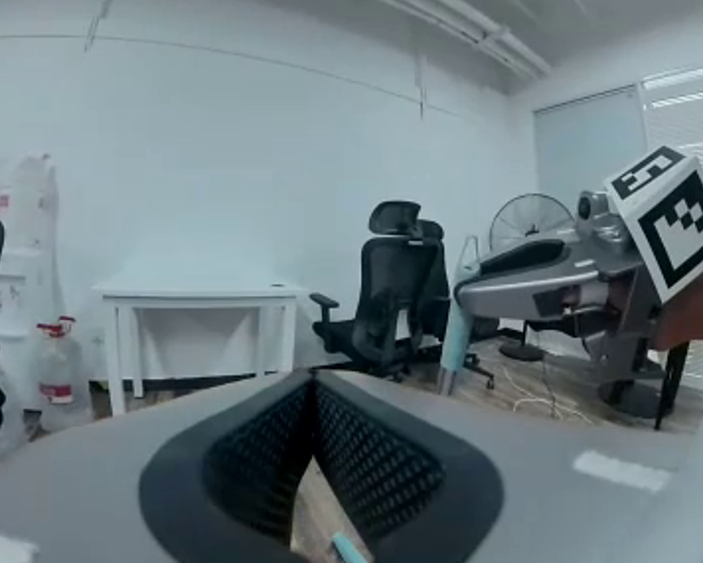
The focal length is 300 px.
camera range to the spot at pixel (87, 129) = 104.6 centimeters.
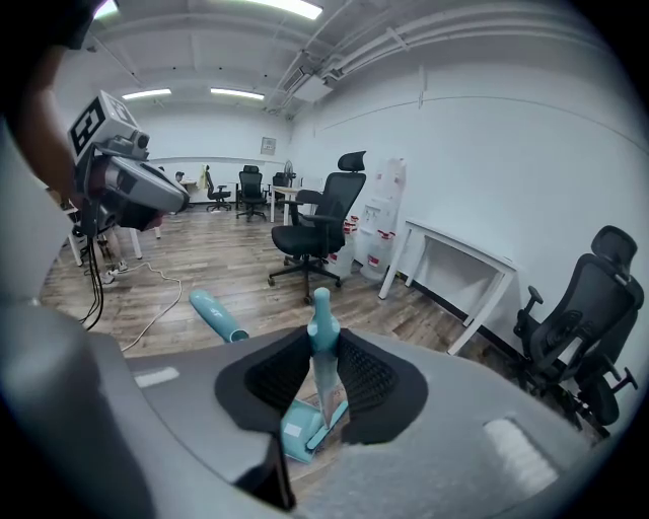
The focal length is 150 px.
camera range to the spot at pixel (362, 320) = 105.7 centimeters.
